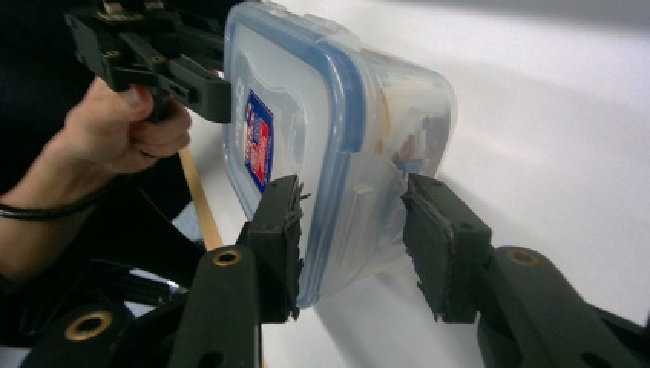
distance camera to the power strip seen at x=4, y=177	power strip not visible
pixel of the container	x=307, y=98
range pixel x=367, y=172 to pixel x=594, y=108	0.111 metres
